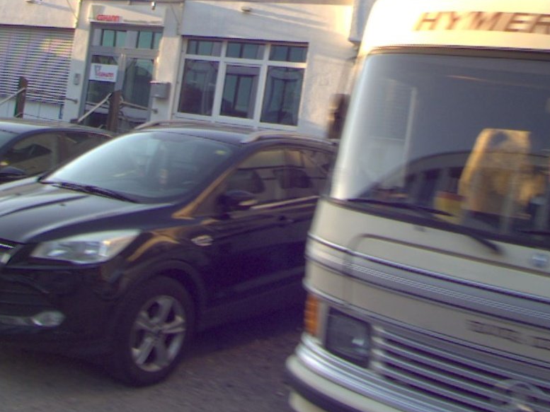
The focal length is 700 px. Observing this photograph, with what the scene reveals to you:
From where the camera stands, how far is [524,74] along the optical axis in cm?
310

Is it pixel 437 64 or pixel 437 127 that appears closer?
pixel 437 64

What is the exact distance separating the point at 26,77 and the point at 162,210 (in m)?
13.3

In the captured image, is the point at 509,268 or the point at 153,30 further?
the point at 153,30

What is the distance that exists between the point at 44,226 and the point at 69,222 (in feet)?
0.57

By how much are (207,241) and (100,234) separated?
0.76 metres

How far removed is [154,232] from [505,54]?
7.83ft

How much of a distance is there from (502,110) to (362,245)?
1991 mm

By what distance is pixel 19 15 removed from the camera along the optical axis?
53.9 ft

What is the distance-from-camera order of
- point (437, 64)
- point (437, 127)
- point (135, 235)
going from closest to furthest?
point (437, 64) < point (135, 235) < point (437, 127)

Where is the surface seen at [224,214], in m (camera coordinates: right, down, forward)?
(-0.36, 0.05, 5.00)

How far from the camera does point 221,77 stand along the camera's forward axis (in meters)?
14.3

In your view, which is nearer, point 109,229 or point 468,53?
point 468,53

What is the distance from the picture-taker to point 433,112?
15.5 feet

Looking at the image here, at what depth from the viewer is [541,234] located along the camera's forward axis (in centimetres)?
280

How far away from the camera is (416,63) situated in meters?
3.44

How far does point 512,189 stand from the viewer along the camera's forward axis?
429 cm

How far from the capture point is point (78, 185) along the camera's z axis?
5212mm

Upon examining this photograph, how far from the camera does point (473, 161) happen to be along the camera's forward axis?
453 cm

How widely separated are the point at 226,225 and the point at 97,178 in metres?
1.12

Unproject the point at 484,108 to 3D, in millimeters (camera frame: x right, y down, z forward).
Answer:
(1359, -615, 4513)

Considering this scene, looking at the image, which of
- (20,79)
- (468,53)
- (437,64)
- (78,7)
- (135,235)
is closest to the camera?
(468,53)

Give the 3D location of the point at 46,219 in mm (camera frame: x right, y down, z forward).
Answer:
(-1392, 75, 4257)
